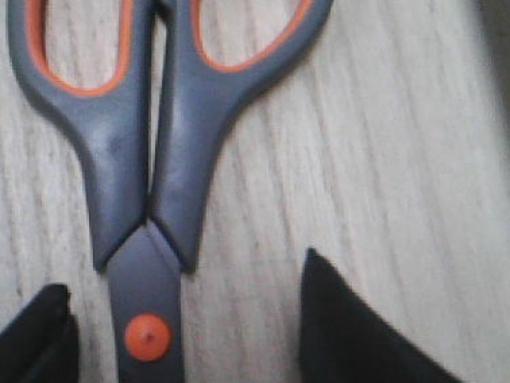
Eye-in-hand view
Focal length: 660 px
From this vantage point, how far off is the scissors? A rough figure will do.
Along the camera's viewing axis, the scissors is 6 in out.
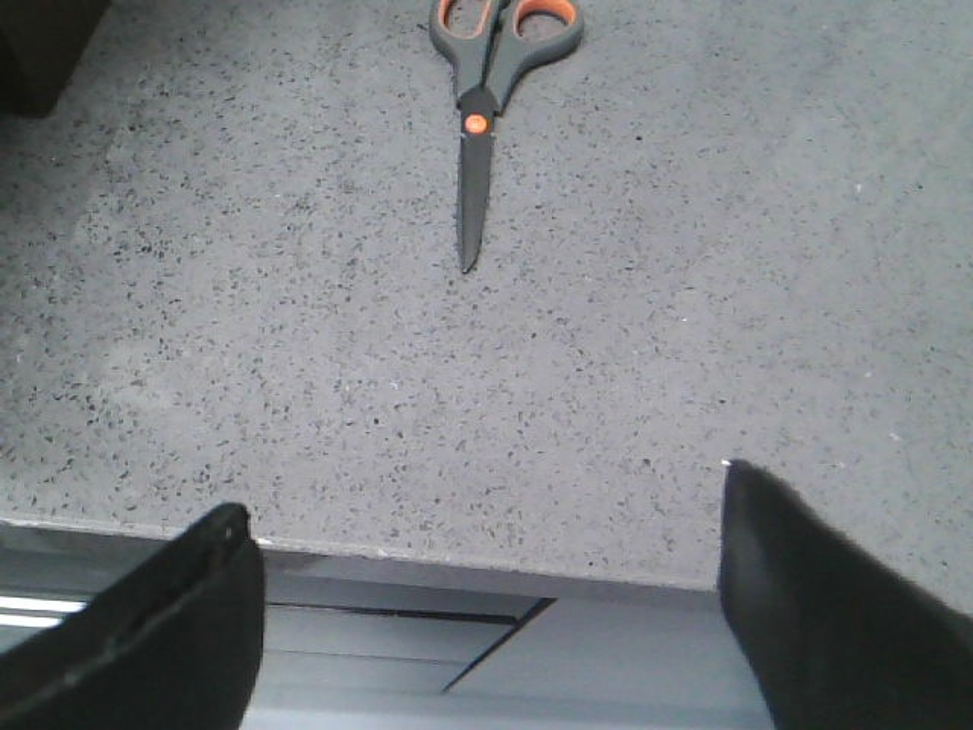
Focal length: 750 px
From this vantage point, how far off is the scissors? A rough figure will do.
Along the camera's viewing axis, the scissors is 15 in out.
